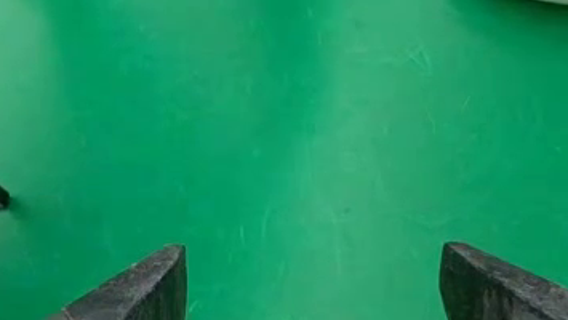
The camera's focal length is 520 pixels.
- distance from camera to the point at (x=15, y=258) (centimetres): 33.7
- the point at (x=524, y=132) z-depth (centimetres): 31.4
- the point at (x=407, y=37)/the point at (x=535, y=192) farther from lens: point at (x=407, y=37)
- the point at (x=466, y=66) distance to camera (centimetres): 35.0
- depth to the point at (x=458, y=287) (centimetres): 9.9
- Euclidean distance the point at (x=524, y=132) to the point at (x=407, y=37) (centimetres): 10.9
